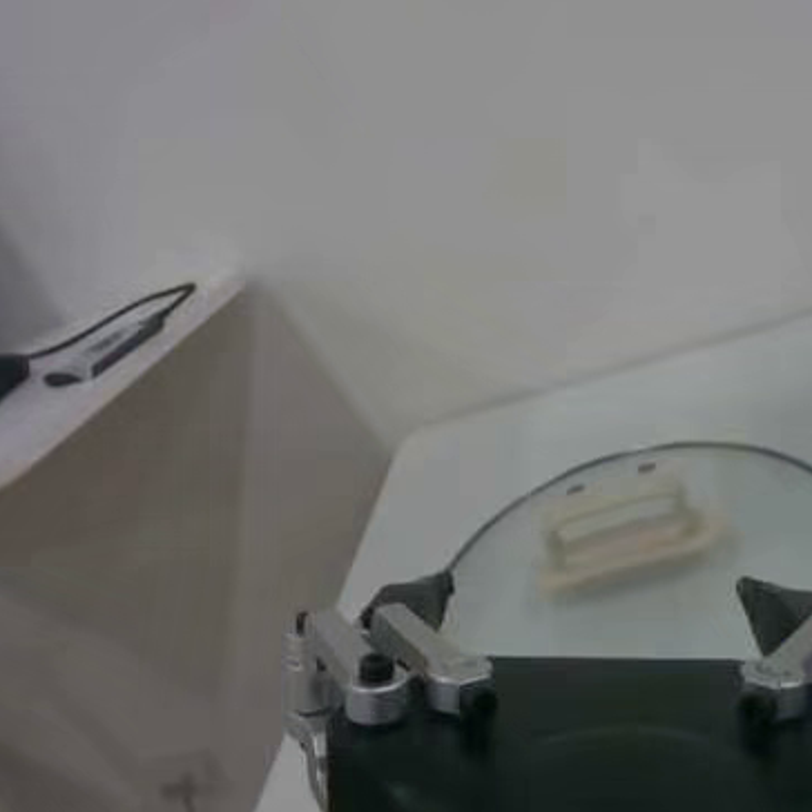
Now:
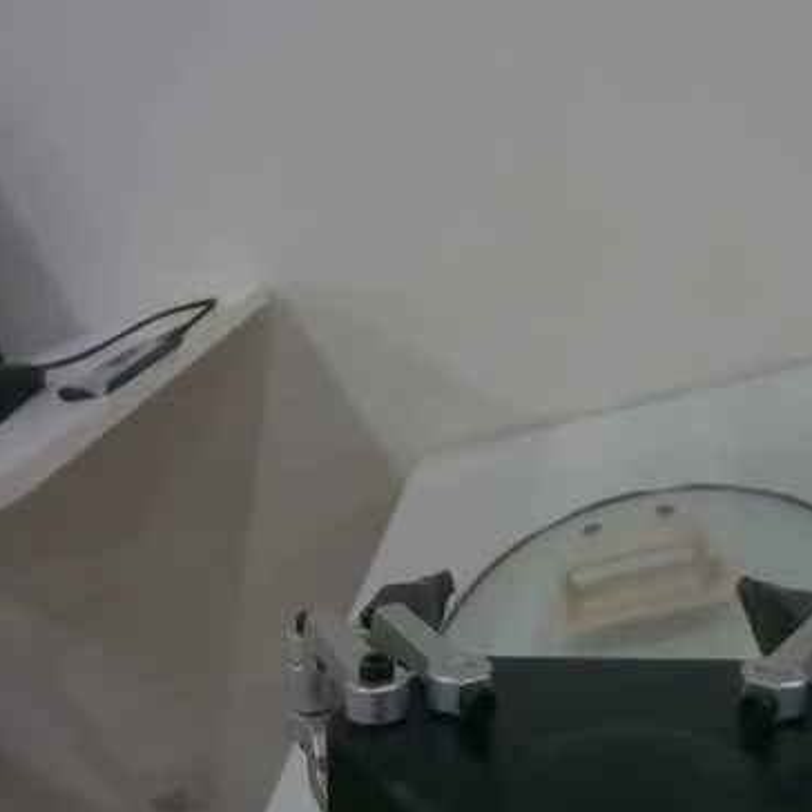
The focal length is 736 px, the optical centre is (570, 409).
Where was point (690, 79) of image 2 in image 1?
[655, 45]
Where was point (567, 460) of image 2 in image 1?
[551, 428]
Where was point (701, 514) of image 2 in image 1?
[682, 471]
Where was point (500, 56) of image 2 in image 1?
[466, 29]
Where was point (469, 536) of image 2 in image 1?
[456, 505]
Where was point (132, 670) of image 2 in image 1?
[132, 658]
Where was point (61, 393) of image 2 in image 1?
[47, 379]
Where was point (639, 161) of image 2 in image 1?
[608, 129]
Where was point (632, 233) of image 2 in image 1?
[605, 201]
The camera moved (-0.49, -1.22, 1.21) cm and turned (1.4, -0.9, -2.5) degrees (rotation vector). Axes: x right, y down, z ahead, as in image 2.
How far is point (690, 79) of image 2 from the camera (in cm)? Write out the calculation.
In image 1: (655, 45)
Lens distortion: small
Without the rotation = (655, 45) rotated by (-1.4, 0.9, 2.5) degrees = (681, 71)
Disparity in x = 681 - 690 = -9 px, too small to triangulate
Depth by eye: about 57.2 cm
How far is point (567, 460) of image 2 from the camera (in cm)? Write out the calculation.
In image 1: (551, 428)
Lens distortion: small
Without the rotation = (551, 428) rotated by (-1.4, 0.9, 2.5) degrees = (561, 445)
Disparity in y = 445 - 460 = -15 px
Pixels from centre = 445 - 409 = 36 px
Depth = (focal length * move down - pixels from centre * move ahead) / disparity = (736 * (-1.22) - 36 * 1.21) / (-15) = (-897.92 - 43.56) / (-15) = -941.48 / (-15) = 62.8 cm
